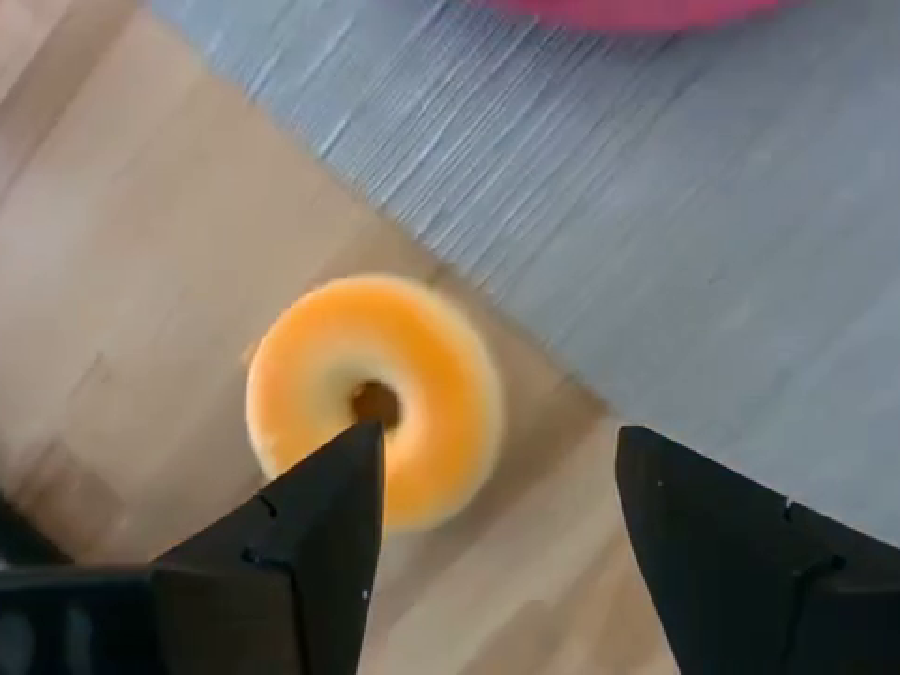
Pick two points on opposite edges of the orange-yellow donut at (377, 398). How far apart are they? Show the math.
Actual span ≈ 9.2 cm
Opposite edges: (261, 341), (496, 449)
Apparent span = √((496 − 261)² + (449 − 341)²) = 259 px
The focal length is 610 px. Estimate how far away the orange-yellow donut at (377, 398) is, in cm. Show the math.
Depth = focal length × actual span ÷ apparent span = 610 × 9.2 ÷ 259 = 21.7 cm
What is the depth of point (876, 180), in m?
0.203
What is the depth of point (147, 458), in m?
0.250
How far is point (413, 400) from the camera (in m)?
0.211
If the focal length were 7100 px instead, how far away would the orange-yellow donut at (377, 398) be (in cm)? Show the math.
Depth = focal length × actual span ÷ apparent span = 7100 × 9.2 ÷ 259 = 252.2 cm
